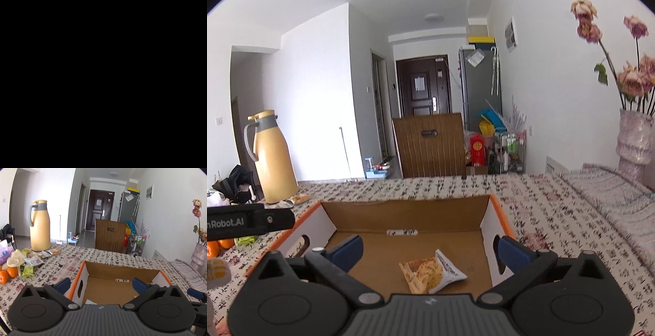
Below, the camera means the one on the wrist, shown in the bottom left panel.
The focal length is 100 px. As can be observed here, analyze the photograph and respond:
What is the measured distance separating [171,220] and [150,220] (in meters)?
0.721

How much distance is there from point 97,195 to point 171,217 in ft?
13.062

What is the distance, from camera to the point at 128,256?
0.629 meters

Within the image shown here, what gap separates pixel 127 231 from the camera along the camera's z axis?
2.516 m

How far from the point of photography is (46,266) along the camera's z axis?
0.390 metres

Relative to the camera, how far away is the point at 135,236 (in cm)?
190.4

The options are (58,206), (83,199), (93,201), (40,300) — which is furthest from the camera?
(93,201)

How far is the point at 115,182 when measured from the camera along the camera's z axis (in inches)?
134.53

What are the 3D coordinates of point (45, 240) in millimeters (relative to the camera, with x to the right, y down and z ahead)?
(-341, -85, 514)

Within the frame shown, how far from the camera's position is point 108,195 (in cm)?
398.0

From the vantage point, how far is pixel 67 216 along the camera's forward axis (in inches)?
95.25

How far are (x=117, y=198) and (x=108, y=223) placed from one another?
372.3 cm

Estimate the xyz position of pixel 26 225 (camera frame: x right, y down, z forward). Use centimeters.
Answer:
(-265.7, -101.1, 253.5)

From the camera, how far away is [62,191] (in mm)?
2112

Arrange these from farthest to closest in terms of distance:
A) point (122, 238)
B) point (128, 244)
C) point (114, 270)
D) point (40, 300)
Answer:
1. point (128, 244)
2. point (122, 238)
3. point (114, 270)
4. point (40, 300)

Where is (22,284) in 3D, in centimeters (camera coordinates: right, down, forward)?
(-29.0, 11.0, 25.4)

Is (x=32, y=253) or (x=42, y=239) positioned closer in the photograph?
(x=32, y=253)

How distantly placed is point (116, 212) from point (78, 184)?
2.356 metres

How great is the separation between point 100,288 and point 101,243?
852 mm

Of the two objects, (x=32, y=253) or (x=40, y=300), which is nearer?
(x=40, y=300)

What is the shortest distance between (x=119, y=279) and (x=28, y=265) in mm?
396

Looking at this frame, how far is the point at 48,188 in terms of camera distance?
2047mm

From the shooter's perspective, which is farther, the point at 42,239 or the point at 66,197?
the point at 66,197
